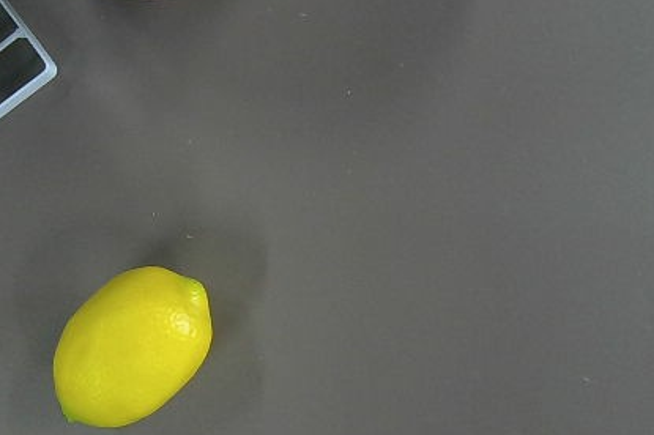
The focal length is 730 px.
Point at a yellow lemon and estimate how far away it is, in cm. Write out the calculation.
Position in the image: (133, 345)
Edge pixels: (64, 414), (197, 281)
Apparent span = √((197 − 64)² + (414 − 281)²) = 188 px
Physical span ≈ 8.8 cm
Distance = focal length × physical span / apparent span = 730 × 8.8 / 188 = 34.2 cm
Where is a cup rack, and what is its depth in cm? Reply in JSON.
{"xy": [48, 70], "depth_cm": 39.2}
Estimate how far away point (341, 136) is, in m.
0.401
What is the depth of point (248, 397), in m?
0.396
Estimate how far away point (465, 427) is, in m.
0.394
